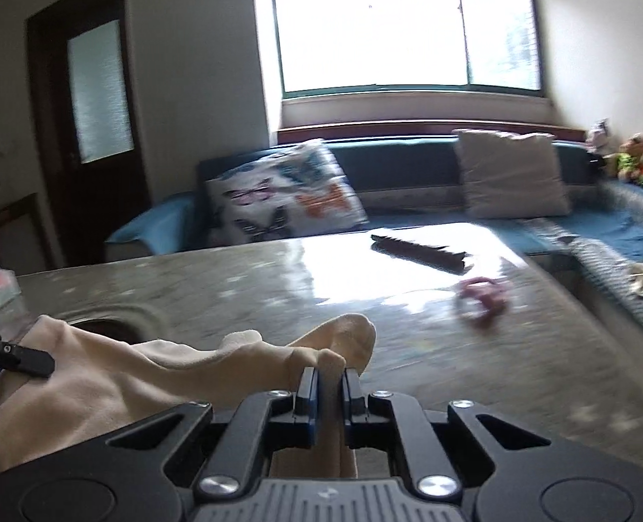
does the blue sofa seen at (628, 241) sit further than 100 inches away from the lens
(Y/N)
N
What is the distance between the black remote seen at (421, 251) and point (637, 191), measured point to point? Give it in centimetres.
About 173.6 centimetres
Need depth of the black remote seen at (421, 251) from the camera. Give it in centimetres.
About 51.8 centimetres
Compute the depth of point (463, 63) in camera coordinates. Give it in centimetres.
About 236.2 centimetres
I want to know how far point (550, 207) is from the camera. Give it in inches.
About 64.1 inches
